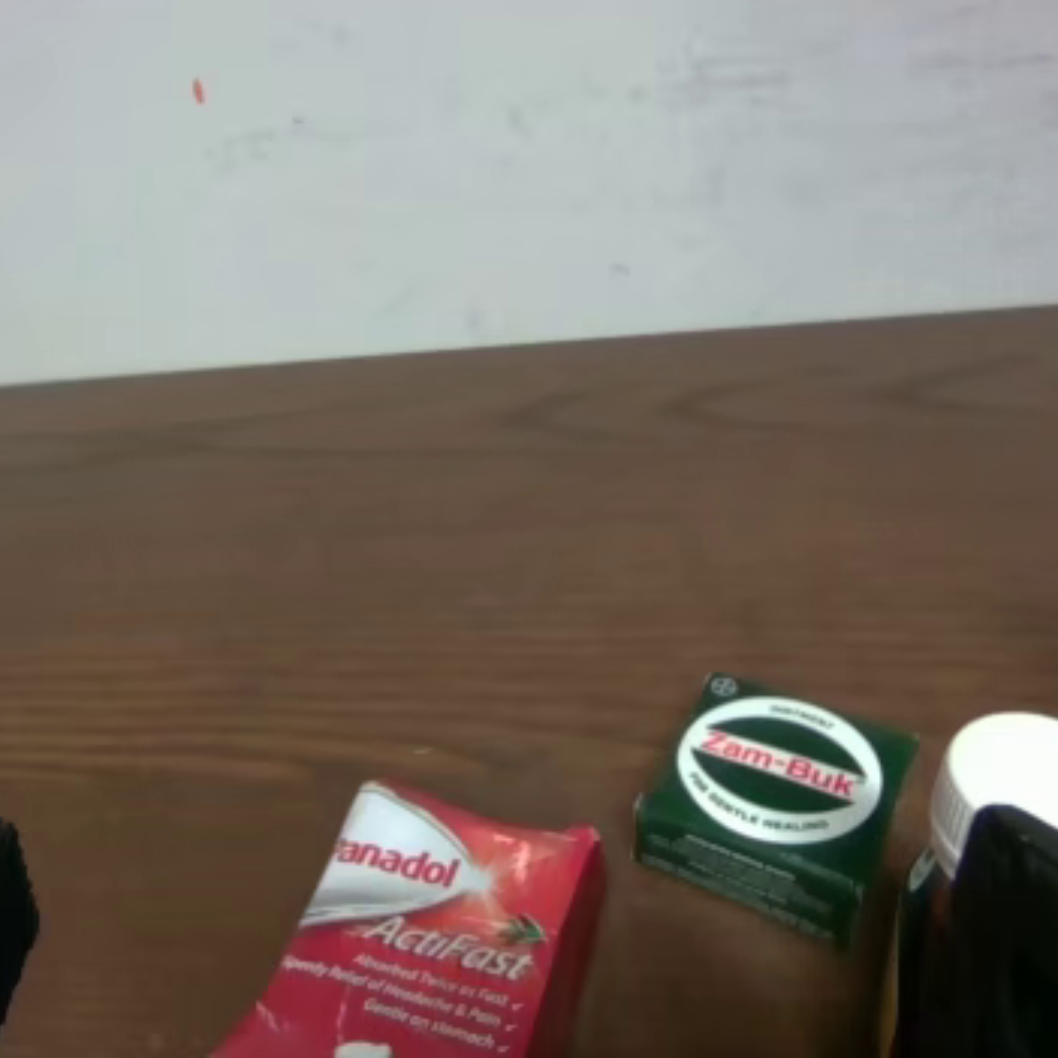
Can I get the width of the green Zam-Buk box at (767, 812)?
0.058 m

